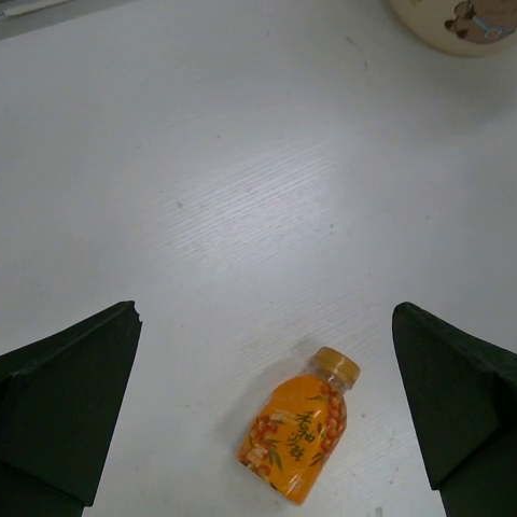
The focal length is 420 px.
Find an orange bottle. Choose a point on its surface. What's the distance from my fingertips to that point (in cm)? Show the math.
Where the fingertips would meet: at (264, 310), depth ≈ 14.9 cm
Orange bottle: at (298, 436), depth ≈ 31.3 cm
Forward = object depth - fingertip depth = 31.3 - 14.9 = 16.4 cm
Right of the fingertips ≈ 1.9 cm
Down from the fingertips ≈ 11.2 cm
Distance = sqrt(forward^2 + right^2 + down^2) = sqrt(16.4^2 + 1.9^2 + 11.2^2) = 20.0 cm
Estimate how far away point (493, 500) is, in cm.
8.1
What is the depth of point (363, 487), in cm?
36.9
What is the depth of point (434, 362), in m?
0.109
